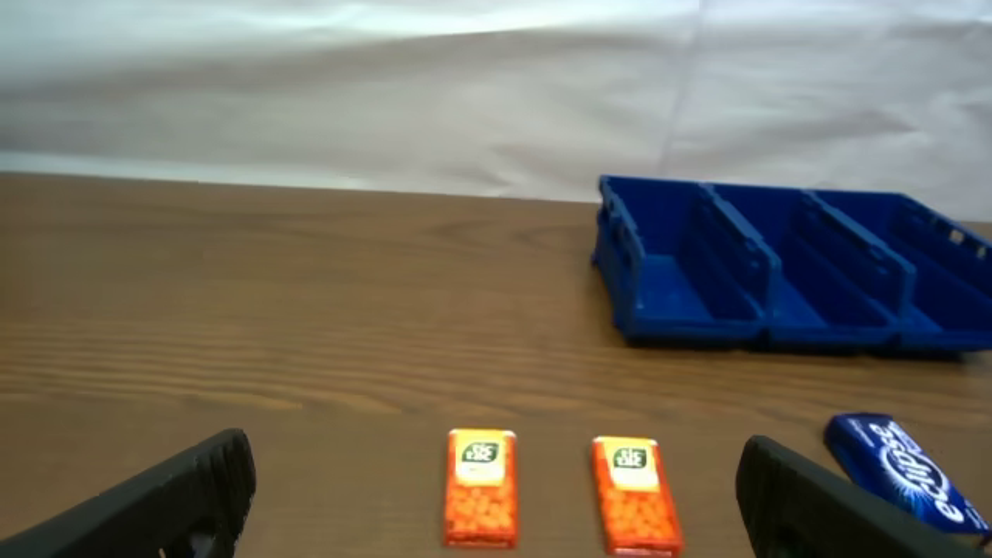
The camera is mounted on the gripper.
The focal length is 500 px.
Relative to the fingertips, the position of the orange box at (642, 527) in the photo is lower.
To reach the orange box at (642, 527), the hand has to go right.
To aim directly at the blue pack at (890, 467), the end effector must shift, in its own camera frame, down.
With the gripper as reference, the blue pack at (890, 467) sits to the right.
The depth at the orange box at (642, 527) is 9.9 inches.
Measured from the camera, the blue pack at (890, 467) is 10.6 inches away.
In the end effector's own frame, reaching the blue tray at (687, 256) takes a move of 6.4 inches to the right, 4.5 inches down and 14.4 inches forward.
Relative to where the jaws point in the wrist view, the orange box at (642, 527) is 5.8 inches down.
